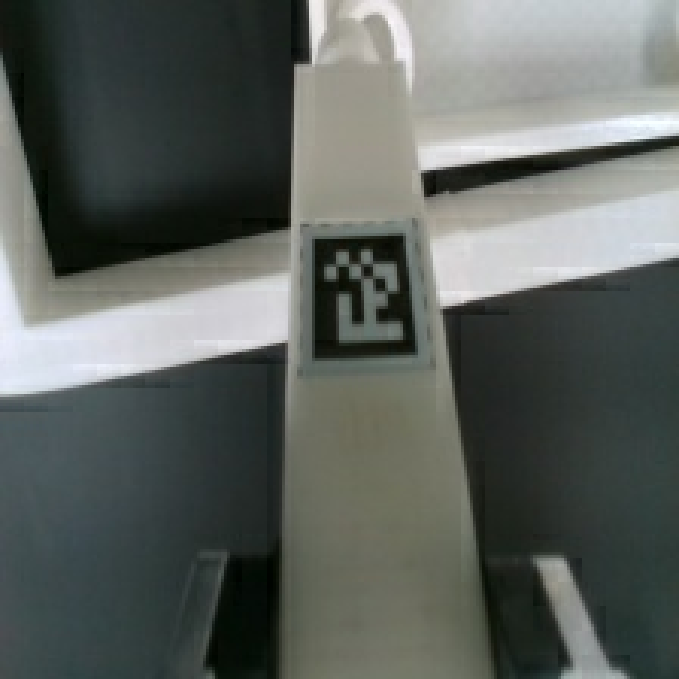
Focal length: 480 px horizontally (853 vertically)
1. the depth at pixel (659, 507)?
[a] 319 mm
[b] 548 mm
[a]
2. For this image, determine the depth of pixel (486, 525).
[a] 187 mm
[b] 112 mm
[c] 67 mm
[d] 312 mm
[d]
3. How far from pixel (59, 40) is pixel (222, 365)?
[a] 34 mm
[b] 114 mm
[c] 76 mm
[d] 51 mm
[b]
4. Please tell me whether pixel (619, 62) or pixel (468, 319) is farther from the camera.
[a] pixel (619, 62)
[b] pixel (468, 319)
[b]
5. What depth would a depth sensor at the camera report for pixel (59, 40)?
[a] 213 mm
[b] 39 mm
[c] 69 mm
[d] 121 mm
[a]
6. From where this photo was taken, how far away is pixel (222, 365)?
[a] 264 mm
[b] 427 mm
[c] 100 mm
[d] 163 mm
[a]
